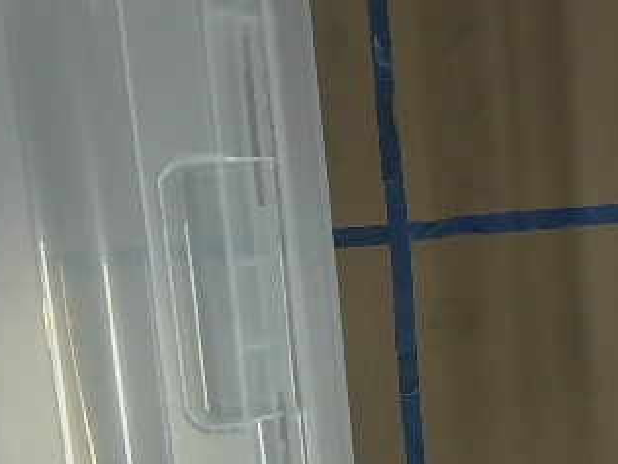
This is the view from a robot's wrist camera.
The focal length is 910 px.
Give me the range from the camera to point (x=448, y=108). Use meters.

Around 0.458m.

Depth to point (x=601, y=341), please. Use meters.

Around 0.459m.

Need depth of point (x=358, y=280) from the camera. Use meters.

Around 0.468m.

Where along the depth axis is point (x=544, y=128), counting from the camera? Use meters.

Around 0.455m.

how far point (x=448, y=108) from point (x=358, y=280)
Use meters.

Around 0.098m.

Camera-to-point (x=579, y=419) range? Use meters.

Around 0.463m.

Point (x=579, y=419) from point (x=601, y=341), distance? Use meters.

Around 0.043m.

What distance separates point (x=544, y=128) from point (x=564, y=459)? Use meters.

Around 0.172m.

